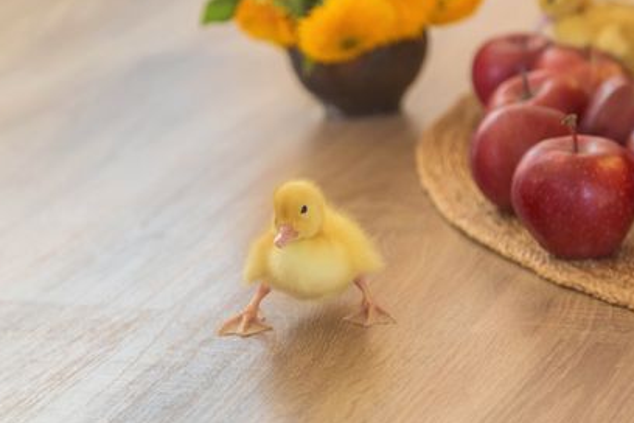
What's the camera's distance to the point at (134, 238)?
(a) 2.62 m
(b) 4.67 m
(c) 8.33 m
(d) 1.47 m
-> (d)
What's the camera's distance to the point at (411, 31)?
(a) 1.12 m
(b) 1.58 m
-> (b)
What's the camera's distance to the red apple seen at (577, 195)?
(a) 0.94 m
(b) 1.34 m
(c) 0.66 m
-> (b)
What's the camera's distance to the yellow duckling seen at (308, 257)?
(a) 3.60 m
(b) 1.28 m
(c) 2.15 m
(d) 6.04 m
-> (b)
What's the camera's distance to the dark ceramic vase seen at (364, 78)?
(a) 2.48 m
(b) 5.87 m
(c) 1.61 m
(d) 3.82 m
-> (c)
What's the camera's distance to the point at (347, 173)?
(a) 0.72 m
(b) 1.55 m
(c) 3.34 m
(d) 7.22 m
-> (b)
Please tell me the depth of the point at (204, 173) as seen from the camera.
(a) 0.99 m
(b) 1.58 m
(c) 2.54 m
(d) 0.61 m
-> (b)
